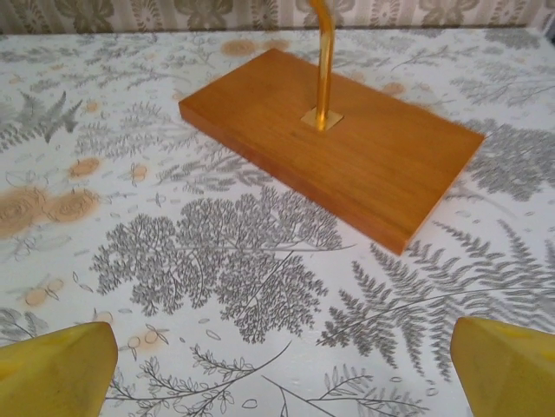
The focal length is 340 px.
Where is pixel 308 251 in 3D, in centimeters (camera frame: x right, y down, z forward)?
(1.7, 2.7, 21.0)

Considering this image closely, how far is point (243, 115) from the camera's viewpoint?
271mm

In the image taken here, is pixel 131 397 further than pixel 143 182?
No

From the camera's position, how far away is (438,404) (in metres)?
0.16

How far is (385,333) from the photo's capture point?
17.8 centimetres

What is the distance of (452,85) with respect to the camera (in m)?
0.32

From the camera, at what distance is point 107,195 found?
243 mm

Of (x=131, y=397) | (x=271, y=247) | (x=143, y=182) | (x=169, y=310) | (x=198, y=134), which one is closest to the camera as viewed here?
(x=131, y=397)

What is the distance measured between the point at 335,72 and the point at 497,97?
0.15 metres

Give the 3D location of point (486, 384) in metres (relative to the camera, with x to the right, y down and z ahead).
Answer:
(0.049, 0.042, 0.080)

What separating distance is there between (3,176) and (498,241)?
35.6cm

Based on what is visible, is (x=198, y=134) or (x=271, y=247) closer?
(x=271, y=247)

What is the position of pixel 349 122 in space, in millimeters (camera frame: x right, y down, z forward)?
(53, -67, 262)

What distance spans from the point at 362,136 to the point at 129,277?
0.607 feet

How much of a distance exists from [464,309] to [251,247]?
0.13m

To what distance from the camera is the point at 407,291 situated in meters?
0.19

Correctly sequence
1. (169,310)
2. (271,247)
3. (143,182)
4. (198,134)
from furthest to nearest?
1. (198,134)
2. (143,182)
3. (271,247)
4. (169,310)

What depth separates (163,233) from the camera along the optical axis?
0.22 meters

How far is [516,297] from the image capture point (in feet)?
0.62

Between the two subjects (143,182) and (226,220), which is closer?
(226,220)

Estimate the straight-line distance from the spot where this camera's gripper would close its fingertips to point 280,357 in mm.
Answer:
89

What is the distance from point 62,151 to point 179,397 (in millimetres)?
219

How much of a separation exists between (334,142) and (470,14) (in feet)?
0.97

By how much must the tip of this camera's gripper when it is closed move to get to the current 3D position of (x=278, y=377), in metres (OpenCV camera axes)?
(-0.002, 0.048, 0.073)

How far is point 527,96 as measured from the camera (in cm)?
30.5

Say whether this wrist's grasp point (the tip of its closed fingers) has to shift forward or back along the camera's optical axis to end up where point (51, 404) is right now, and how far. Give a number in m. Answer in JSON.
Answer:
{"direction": "back", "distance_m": 0.024}

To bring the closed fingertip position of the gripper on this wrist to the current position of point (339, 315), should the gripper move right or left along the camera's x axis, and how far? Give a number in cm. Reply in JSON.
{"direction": "right", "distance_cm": 3.1}
